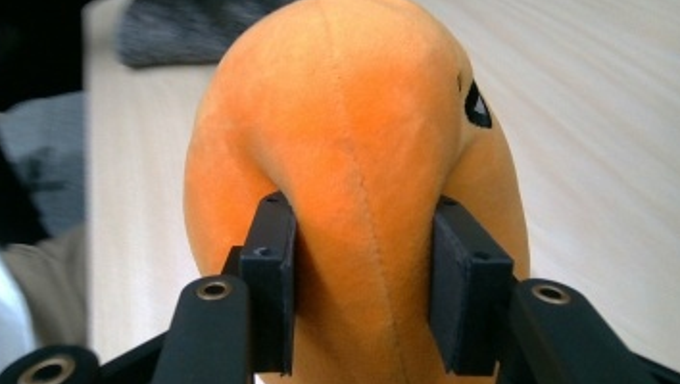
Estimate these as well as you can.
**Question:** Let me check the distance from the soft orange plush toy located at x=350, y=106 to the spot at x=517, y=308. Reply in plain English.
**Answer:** Around 0.046 m.

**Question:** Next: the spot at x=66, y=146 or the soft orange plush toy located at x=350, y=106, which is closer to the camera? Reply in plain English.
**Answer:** The closer one is the soft orange plush toy located at x=350, y=106.

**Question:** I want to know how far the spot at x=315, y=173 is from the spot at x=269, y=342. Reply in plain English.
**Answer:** I get 0.033 m.

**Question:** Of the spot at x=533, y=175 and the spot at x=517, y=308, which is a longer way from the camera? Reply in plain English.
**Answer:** My answer is the spot at x=533, y=175.

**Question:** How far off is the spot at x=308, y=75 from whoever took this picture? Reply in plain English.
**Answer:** 0.085 m or so.

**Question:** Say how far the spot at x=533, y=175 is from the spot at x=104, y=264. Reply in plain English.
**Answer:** Approximately 0.247 m.

